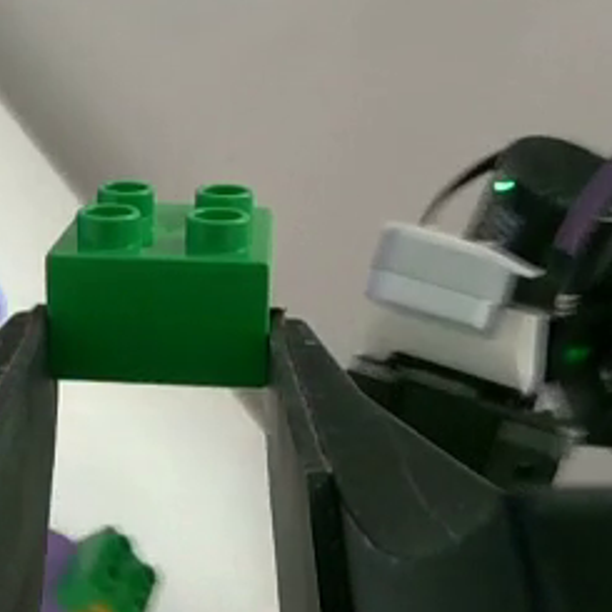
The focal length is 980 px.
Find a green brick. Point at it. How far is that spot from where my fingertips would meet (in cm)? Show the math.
Where the fingertips would meet: at (162, 337), depth ≈ 14.9 cm
Green brick: at (156, 283), depth ≈ 13.9 cm
Forward = object depth - fingertip depth = 13.9 - 14.9 = -1.0 cm
Right of the fingertips ≈ 0.0 cm
Down from the fingertips ≈ -0.9 cm
Distance = sqrt(forward^2 + right^2 + down^2) = sqrt((-1.0)^2 + 0.0^2 + (-0.9)^2) = 1.3 cm
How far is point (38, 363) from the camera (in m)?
0.129
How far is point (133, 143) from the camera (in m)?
0.848
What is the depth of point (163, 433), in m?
0.722
